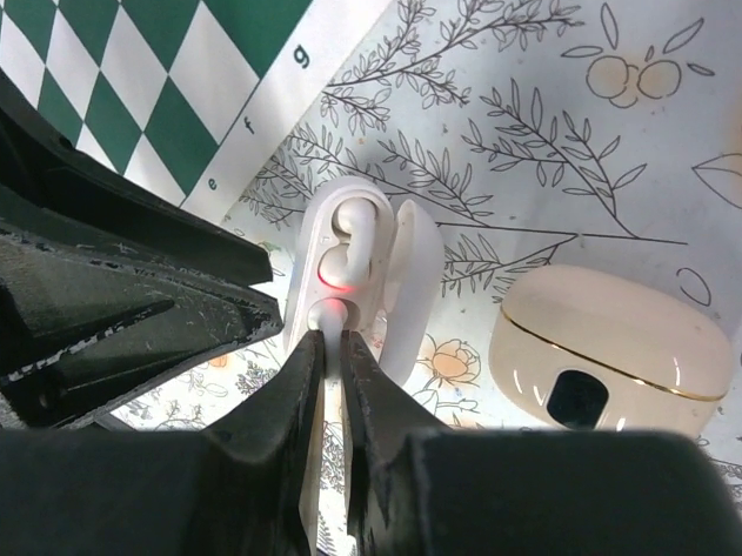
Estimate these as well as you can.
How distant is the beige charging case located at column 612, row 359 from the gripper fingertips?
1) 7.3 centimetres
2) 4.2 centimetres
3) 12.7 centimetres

1)

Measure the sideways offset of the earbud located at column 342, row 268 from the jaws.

Right by 0.3 centimetres.

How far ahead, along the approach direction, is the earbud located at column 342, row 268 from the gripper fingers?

1.2 centimetres.

